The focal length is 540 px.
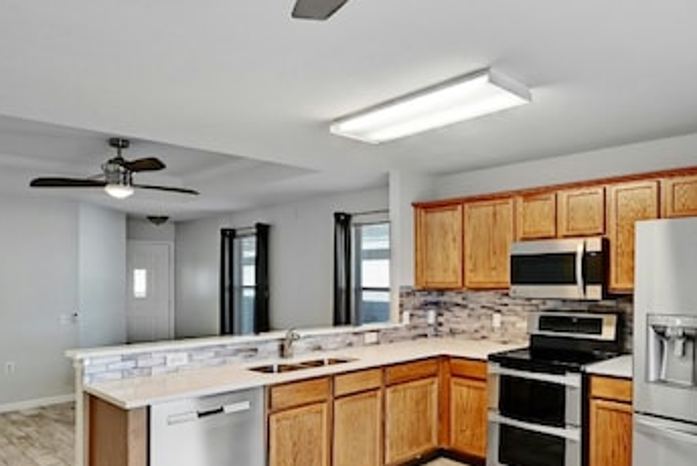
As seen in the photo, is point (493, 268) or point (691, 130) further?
point (493, 268)

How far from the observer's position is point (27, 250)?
6.75m

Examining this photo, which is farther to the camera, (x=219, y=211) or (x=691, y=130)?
(x=219, y=211)

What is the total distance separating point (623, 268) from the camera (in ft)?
11.2

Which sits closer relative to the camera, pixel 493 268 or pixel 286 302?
pixel 493 268

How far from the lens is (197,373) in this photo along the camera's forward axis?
3.40 m

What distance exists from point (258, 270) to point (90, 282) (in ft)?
6.23

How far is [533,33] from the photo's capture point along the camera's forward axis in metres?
2.11

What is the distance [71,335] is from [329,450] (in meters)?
4.62

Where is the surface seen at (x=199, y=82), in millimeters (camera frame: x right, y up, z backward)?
(-690, 729, -2948)

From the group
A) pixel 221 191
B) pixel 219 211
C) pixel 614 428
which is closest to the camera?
pixel 614 428

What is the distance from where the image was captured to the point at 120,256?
779 centimetres

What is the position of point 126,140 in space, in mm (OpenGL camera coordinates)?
(-1627, 677, -4665)

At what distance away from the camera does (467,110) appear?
2912 millimetres

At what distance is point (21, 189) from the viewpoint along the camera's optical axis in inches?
249

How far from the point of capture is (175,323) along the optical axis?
915 cm

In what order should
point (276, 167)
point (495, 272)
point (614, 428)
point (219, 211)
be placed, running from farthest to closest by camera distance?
point (219, 211), point (276, 167), point (495, 272), point (614, 428)

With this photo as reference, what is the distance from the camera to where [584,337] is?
3.70 meters

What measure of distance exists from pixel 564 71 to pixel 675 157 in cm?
160

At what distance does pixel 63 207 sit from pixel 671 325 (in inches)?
259

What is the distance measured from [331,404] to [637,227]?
7.13 ft

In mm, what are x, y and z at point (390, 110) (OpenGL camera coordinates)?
(256, 662, -3034)

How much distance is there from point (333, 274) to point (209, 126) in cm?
271
